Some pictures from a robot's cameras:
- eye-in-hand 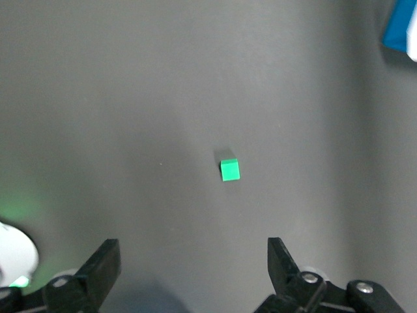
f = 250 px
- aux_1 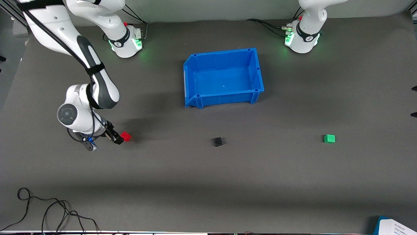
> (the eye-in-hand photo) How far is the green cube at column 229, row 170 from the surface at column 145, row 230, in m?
0.249
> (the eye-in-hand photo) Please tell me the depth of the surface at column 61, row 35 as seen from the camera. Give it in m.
0.504
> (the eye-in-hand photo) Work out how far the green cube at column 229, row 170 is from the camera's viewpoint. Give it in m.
0.536
